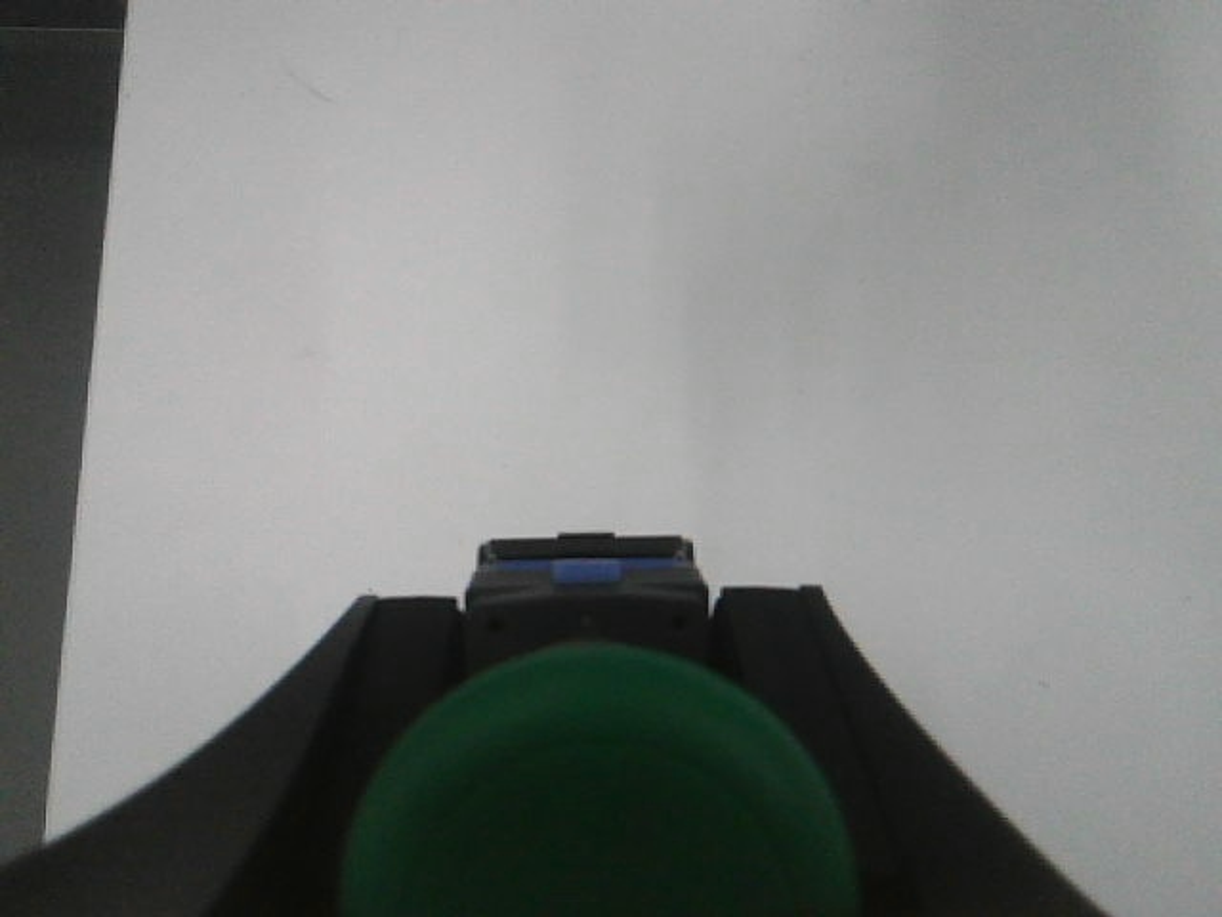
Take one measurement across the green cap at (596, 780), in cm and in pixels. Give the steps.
True size ≈ 3.4 cm
Edge pixels: (373, 780), (823, 780)
Size in the image = 823 − 373 = 450 px
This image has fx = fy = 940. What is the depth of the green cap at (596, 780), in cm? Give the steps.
Distance = focal length × true size ÷ size in the image = 940 × 3.4 ÷ 450 = 7.1 cm
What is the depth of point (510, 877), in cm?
6.8
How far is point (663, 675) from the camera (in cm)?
7.6
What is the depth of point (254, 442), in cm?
24.4
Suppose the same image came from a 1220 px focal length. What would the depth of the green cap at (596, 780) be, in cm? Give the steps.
Distance = focal length × true size ÷ size in the image = 1220 × 3.4 ÷ 450 = 9.2 cm
